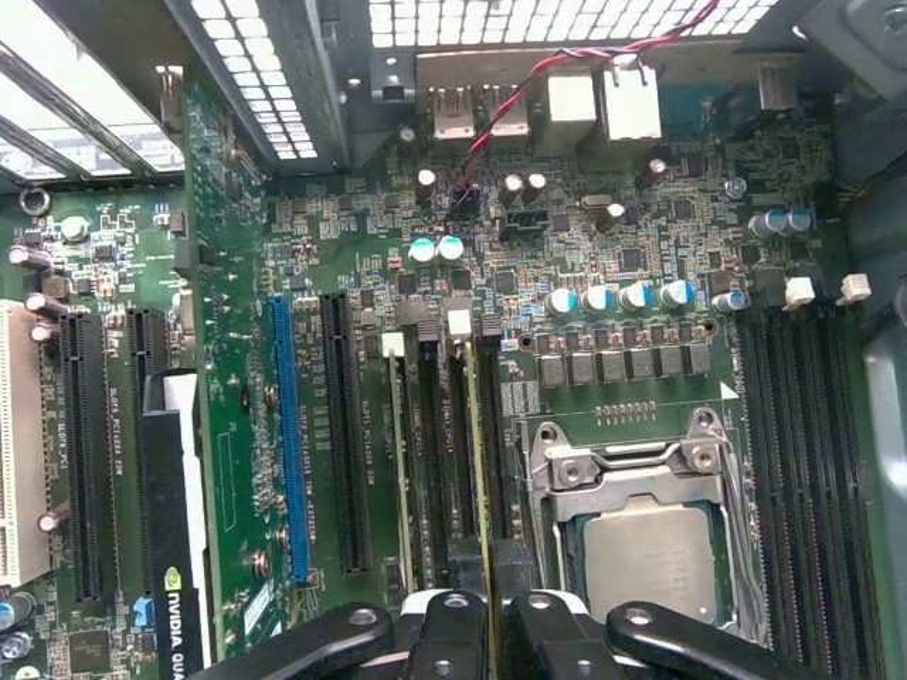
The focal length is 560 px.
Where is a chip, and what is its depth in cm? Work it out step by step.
Position in the image: (89, 645)
Endpoints: (70, 653), (110, 651)
Size in the image = sqrt((110 - 70)^2 + (653 - 651)^2) = 40 px
Actual size ≈ 1.2 cm
Depth = focal length * actual size / size in the image = 560 * 1.2 / 40 = 16.8 cm
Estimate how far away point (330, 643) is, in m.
0.09
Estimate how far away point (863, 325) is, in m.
0.20
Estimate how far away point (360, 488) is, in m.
0.18
